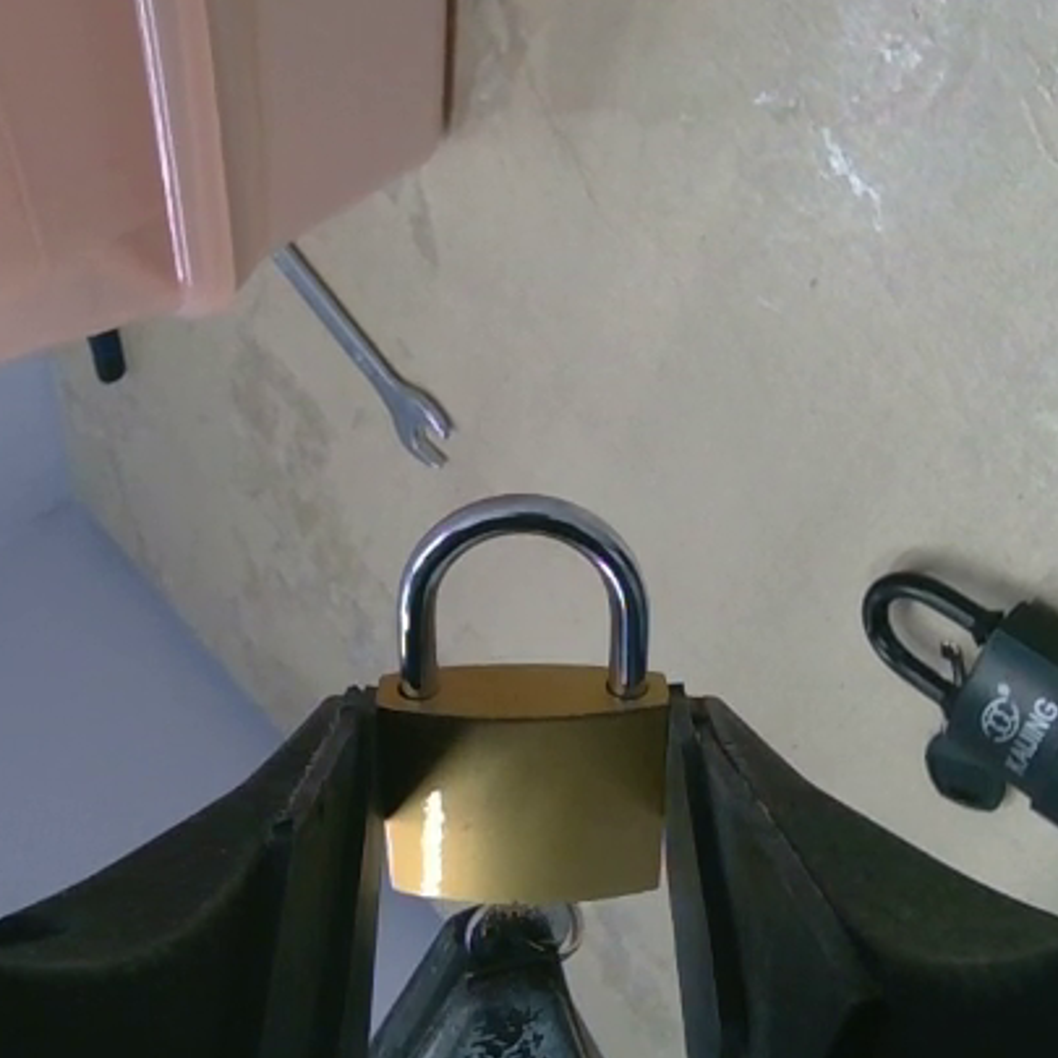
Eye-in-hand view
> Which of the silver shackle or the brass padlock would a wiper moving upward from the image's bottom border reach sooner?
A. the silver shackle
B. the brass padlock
B
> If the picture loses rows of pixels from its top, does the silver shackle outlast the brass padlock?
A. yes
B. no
B
